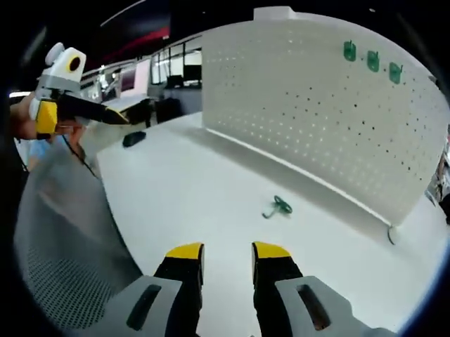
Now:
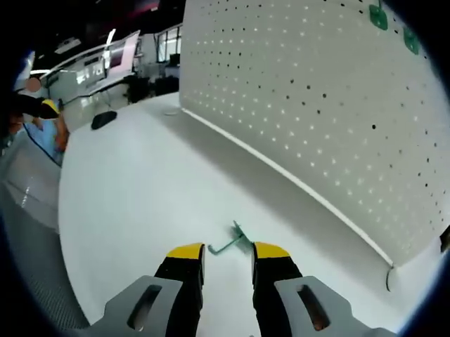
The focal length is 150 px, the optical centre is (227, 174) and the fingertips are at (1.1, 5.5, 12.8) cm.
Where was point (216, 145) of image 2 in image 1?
[243, 154]
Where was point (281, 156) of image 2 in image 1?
[292, 157]
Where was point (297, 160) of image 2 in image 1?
[303, 158]
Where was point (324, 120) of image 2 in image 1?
[319, 129]
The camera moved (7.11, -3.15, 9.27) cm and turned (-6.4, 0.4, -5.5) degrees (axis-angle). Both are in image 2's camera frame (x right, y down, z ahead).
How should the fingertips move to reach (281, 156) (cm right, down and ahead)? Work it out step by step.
Match in image 1: (292, 157)
Lens distortion: too large to triangulate
Depth ≈ 24.1 cm
Right of the camera ≈ 9.1 cm
Down from the camera ≈ -3.0 cm
Offset = (right, down, depth) - fingertips = (9.1, -3.0, 24.1) - (1.1, 5.5, 12.8) = (8.0, -8.5, 11.3) cm
Would closing now pinch that exact spot? no
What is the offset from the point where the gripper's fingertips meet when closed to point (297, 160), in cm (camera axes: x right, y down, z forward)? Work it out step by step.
Match in image 1: (303, 158)
Lens distortion: too large to triangulate
Depth ≈ 22.2 cm
Right of the camera ≈ 11.2 cm
Down from the camera ≈ -2.2 cm
Offset = (right, down, depth) - fingertips = (11.2, -2.2, 22.2) - (1.1, 5.5, 12.8) = (10.1, -7.7, 9.4) cm
Would closing now pinch that exact spot? no
